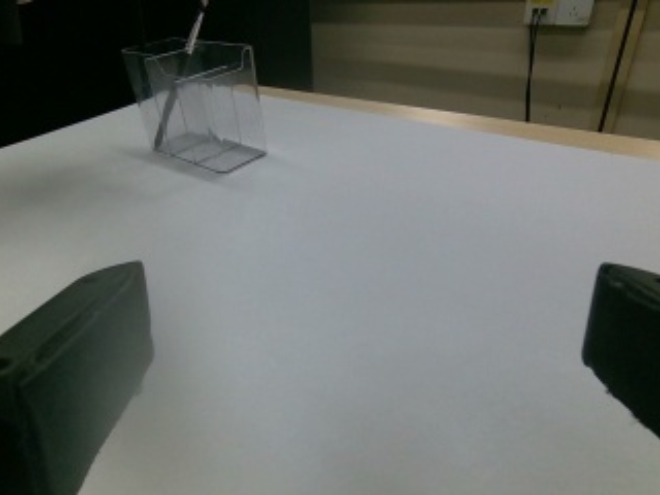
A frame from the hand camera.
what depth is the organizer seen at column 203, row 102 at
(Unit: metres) Approximately 0.372 m.
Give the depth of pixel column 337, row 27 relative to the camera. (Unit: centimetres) Approximately 166.9 cm.
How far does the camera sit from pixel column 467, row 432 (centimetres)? Approximately 18.3 cm.
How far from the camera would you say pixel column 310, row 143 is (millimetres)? Approximately 454 mm.
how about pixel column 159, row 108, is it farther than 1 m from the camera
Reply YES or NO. NO.
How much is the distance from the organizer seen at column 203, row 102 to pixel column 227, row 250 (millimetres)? Approximately 144 mm.
